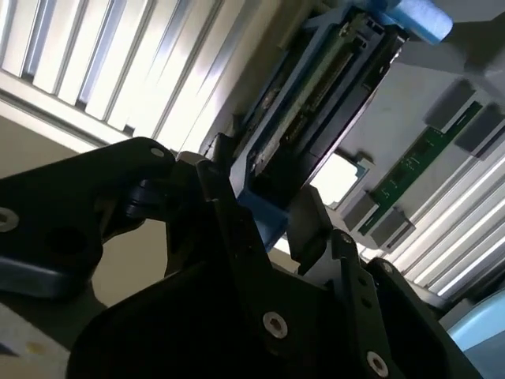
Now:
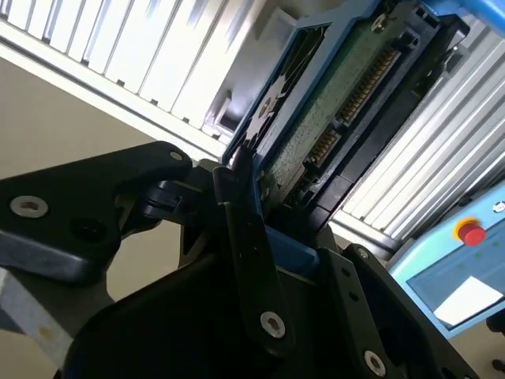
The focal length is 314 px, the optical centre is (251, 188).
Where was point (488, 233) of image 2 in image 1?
out of view
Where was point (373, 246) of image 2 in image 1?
hidden
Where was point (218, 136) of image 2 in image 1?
hidden
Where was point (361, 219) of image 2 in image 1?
hidden
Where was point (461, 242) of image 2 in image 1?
out of view
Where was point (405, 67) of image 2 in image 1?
moved
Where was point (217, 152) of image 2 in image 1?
hidden
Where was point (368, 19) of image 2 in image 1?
moved
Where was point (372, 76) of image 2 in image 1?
moved
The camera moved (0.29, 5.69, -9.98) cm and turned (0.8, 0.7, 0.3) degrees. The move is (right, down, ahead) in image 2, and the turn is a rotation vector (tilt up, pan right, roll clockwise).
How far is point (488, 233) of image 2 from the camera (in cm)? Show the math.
Match in image 1: out of view, so can't triangulate
Depth by eye ≈ 43.0 cm
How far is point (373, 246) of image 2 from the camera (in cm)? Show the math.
Match in image 1: hidden, so can't triangulate
Depth by eye ≈ 46.6 cm
